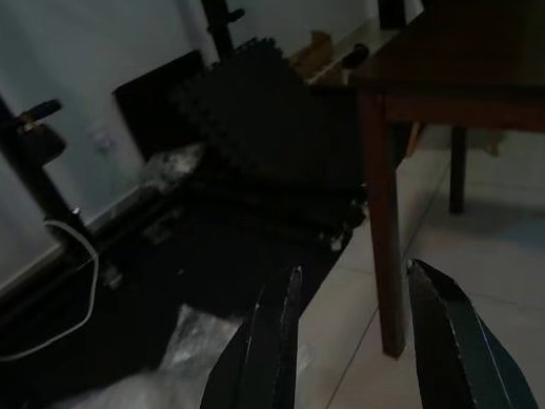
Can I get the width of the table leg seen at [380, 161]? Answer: about 1.9 inches
